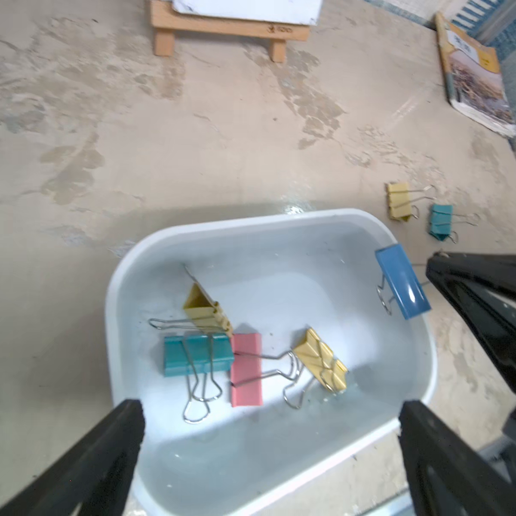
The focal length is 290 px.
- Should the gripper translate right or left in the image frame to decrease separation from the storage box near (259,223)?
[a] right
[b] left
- b
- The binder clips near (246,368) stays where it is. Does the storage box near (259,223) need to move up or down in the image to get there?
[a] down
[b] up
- a
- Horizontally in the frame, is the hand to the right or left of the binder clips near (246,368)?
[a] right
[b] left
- a
